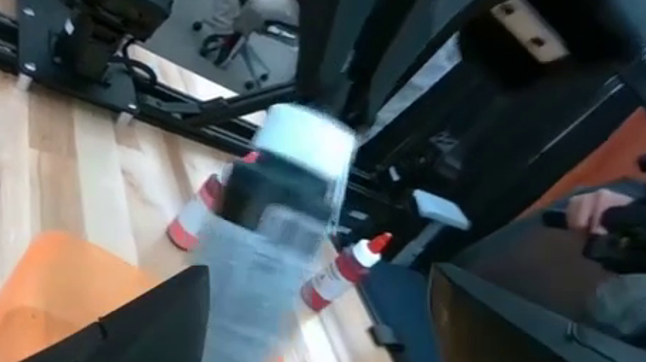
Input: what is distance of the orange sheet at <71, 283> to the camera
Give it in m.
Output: 0.304 meters
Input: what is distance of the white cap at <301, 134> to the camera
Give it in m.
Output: 0.125 meters
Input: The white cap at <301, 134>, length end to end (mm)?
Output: 27 millimeters
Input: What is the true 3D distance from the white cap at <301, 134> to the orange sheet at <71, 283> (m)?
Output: 0.240 meters
